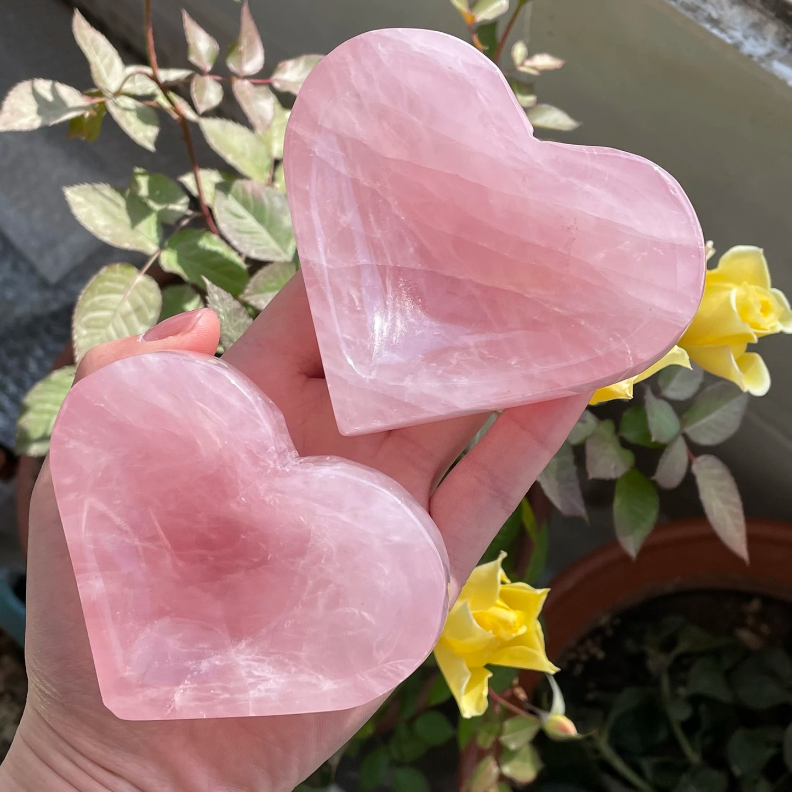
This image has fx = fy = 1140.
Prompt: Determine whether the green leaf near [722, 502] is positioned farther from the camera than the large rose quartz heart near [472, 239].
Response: Yes

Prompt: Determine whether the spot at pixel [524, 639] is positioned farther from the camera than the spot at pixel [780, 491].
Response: No

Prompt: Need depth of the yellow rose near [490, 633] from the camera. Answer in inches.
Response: 12.4

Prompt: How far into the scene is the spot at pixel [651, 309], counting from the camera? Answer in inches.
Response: 12.0

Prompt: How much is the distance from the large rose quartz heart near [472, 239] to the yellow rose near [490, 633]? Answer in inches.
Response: 4.3

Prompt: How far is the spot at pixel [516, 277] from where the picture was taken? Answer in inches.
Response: 12.3

